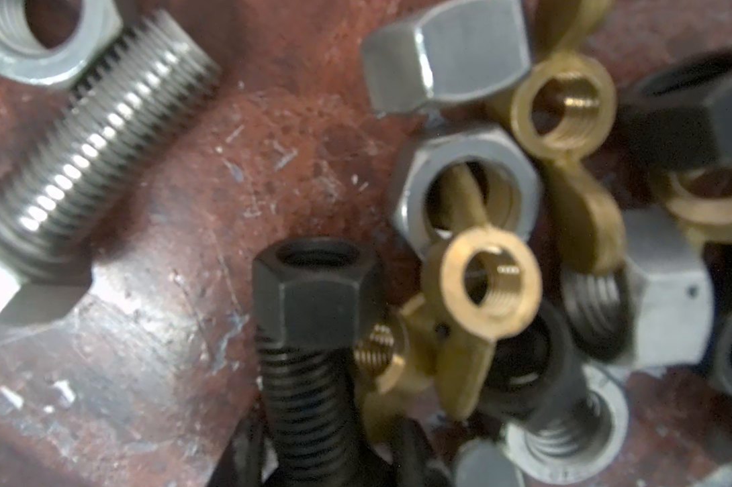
The distance from the camera to the silver nut seen at <448, 55> is 6.1 centimeters.
The longest measurement of the silver nut seen at <448, 55> is around 2.3 centimeters.
